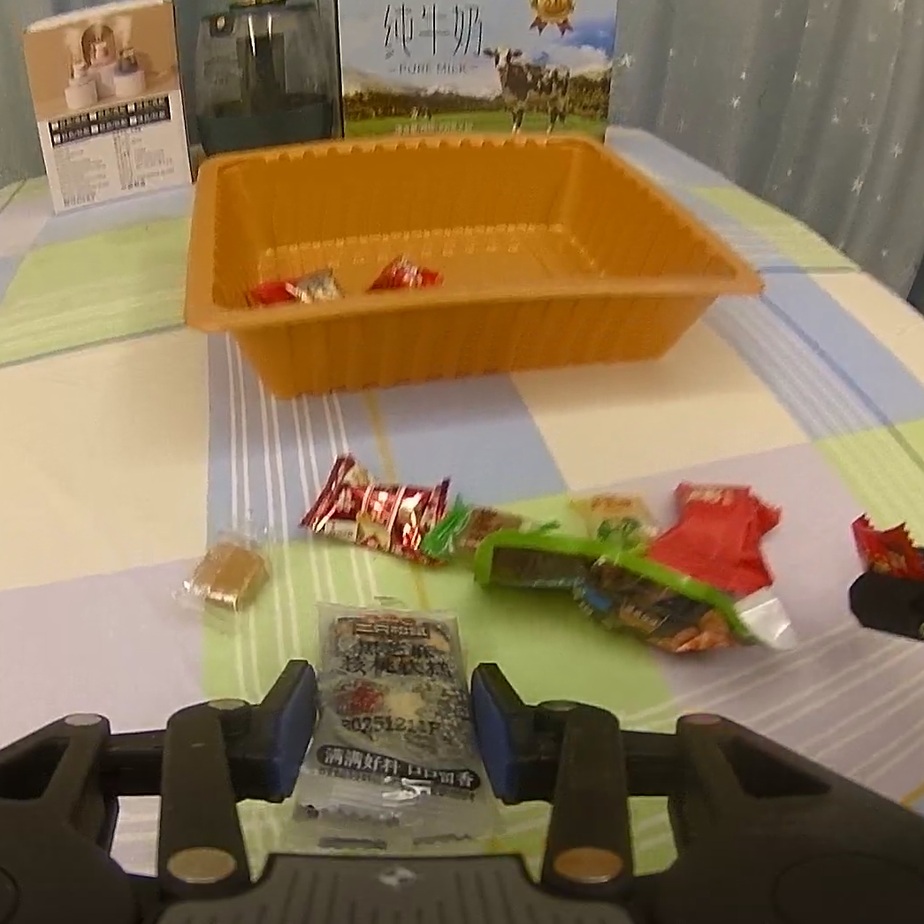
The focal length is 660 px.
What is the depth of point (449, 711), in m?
0.144
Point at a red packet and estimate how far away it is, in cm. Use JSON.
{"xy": [723, 532], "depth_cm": 21.3}
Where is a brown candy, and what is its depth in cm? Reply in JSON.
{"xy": [228, 576], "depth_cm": 22.5}
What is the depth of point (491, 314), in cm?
27.4
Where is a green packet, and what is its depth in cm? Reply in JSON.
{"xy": [599, 585], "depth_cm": 20.5}
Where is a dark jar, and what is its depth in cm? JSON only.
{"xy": [263, 81], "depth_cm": 47.2}
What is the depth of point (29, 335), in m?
0.357
